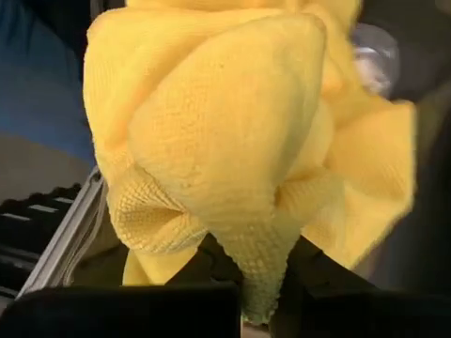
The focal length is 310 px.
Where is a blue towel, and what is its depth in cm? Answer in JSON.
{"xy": [8, 83], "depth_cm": 57.2}
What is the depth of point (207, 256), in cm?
7.0
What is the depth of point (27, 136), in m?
0.611
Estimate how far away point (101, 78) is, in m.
0.112
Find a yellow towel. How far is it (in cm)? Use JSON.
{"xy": [255, 154], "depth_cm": 8.5}
